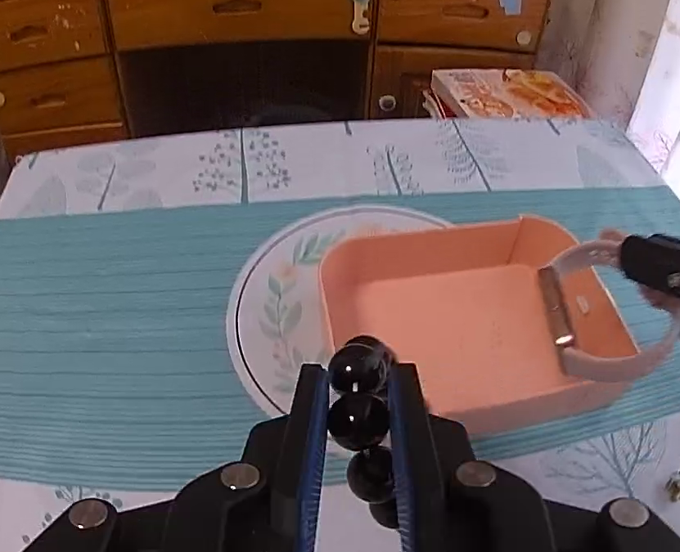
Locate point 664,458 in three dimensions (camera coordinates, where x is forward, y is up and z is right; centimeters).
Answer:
(24.6, -11.5, 19.5)

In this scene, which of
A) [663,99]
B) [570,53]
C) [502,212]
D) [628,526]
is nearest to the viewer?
[628,526]

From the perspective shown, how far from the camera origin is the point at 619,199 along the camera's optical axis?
17.01 inches

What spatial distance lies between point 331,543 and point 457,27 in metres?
0.904

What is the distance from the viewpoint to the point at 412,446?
8.6 cm

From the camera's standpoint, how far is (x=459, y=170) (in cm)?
44.3

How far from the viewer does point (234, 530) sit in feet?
0.228

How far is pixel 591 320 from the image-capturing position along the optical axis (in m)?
0.301

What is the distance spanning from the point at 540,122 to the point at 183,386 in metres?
0.463

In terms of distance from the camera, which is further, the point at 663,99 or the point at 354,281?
the point at 663,99

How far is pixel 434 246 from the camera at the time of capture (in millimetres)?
328

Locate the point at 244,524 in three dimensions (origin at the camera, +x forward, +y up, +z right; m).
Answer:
(0.072, -0.040, -0.015)

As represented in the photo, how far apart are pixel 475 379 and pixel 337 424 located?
0.667ft

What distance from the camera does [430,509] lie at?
7.3 centimetres

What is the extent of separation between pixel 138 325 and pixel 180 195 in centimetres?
12.6

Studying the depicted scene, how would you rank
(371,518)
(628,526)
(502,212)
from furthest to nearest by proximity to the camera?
(502,212)
(371,518)
(628,526)

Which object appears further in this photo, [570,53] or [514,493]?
[570,53]

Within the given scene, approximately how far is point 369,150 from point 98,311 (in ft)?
0.887

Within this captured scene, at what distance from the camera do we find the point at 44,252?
0.340m

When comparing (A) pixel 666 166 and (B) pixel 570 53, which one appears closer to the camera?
(A) pixel 666 166

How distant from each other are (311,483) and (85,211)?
0.362 metres

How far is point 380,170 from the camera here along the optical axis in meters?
0.427

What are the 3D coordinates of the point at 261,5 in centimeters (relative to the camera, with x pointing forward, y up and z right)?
(79.7, 47.8, -14.4)
